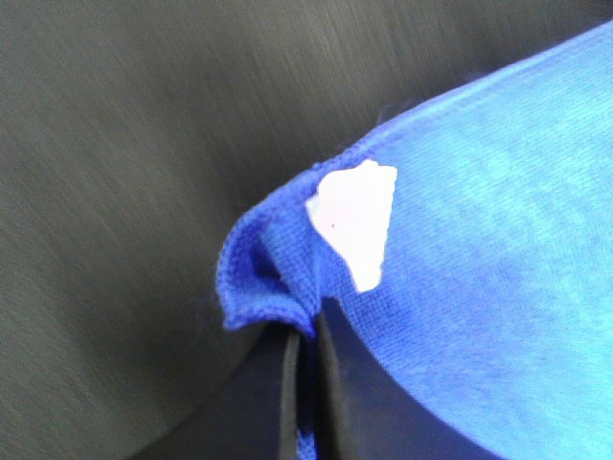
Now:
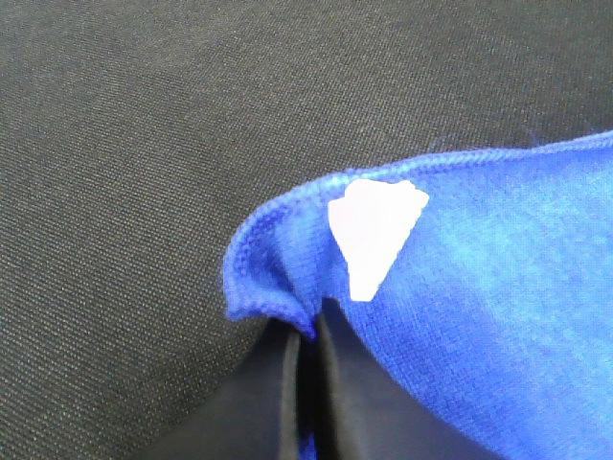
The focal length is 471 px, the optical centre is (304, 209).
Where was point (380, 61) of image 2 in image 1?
out of view
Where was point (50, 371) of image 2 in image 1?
out of view
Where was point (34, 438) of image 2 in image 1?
out of view
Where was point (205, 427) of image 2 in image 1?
on the gripper
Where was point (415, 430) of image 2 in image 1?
on the gripper
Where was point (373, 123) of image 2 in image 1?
out of view
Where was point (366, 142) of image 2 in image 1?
out of view
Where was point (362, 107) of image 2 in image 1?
out of view
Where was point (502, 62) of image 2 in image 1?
out of view
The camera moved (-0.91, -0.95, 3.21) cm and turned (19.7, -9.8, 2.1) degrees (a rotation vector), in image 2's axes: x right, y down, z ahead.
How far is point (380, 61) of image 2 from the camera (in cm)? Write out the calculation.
Same point in image 1: out of view, so can't triangulate
Estimated depth ≈ 26.1 cm
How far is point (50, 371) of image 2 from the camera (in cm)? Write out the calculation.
Same point in image 1: out of view, so can't triangulate
Estimated depth ≈ 18.6 cm
